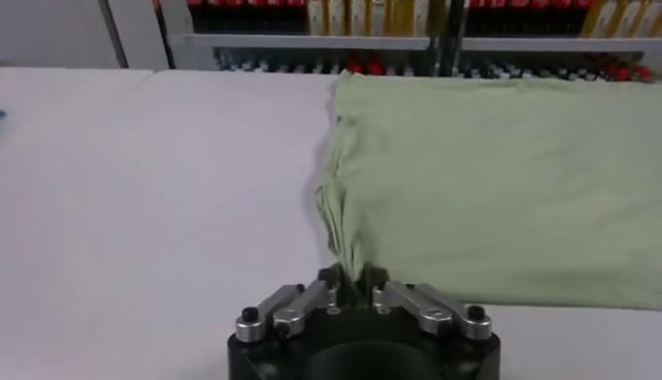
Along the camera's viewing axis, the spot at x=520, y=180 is 32 cm out.
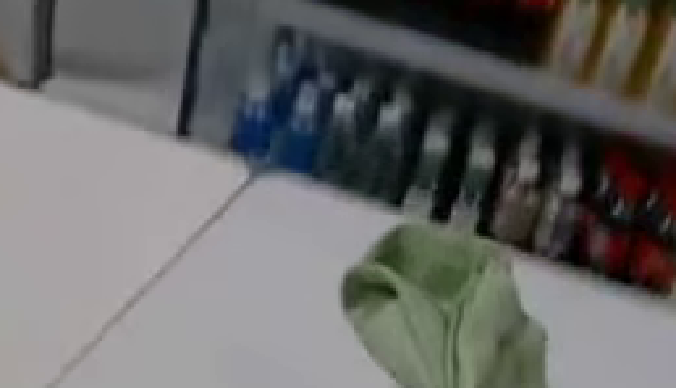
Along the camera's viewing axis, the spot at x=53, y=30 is 212 cm out.
